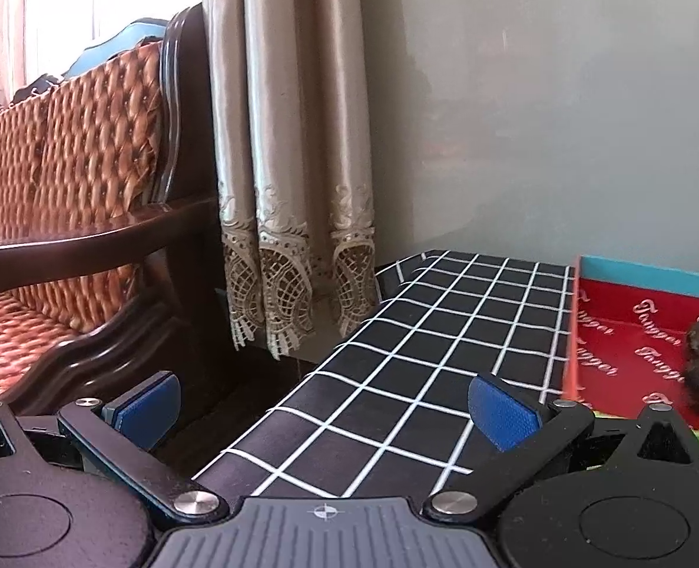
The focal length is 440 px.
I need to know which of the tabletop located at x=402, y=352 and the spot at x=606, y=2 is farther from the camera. the spot at x=606, y=2
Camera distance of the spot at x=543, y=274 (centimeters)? approximately 47.8 cm
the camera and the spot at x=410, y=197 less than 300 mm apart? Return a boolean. false
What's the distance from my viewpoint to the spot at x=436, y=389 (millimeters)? approximately 285 mm
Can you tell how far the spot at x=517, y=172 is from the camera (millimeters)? approximately 534 mm
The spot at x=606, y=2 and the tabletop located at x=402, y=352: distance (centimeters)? approximately 49.8 cm
